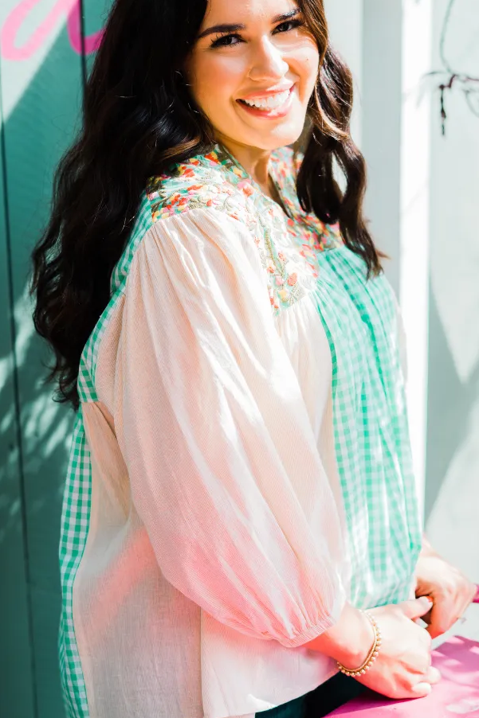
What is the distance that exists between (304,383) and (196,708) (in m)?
0.48

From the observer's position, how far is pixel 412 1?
1965mm

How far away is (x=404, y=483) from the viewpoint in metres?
1.55

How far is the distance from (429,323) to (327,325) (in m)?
1.33

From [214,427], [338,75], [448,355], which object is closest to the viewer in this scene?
[214,427]

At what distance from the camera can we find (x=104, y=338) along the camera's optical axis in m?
1.27

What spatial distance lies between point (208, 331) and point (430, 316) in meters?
1.61

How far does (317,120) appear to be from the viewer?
1603 mm

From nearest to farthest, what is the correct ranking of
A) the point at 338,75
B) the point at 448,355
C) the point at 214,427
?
the point at 214,427 < the point at 338,75 < the point at 448,355

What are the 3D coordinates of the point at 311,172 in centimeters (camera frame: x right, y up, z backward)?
(13, 35, -171)

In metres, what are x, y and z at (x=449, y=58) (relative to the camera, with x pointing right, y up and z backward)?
(0.58, 0.83, -2.53)

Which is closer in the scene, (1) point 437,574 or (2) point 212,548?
(2) point 212,548

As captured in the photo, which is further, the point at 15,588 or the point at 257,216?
the point at 15,588

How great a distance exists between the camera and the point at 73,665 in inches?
54.3

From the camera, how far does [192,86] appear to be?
1366 mm

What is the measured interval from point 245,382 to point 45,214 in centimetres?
72

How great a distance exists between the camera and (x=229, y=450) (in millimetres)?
1168

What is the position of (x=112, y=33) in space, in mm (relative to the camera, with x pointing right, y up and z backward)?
(-189, 486, -1357)

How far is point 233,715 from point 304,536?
279 mm

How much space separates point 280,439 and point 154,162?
0.43 meters

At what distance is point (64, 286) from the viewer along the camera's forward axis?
4.60ft

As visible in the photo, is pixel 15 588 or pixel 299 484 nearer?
pixel 299 484

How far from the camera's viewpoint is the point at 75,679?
1.38 m
